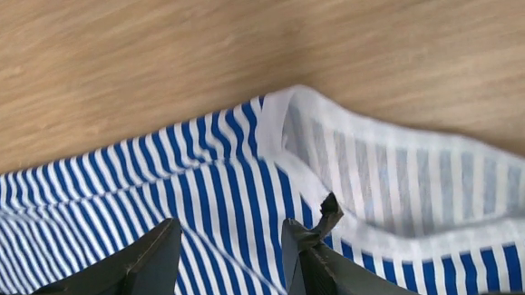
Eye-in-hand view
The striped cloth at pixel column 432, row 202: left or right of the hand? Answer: right
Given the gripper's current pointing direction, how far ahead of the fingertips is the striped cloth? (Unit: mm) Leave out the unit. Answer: 24
